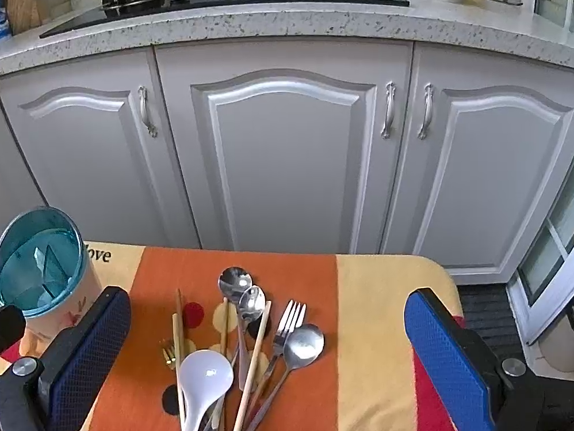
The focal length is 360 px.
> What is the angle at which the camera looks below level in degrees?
43
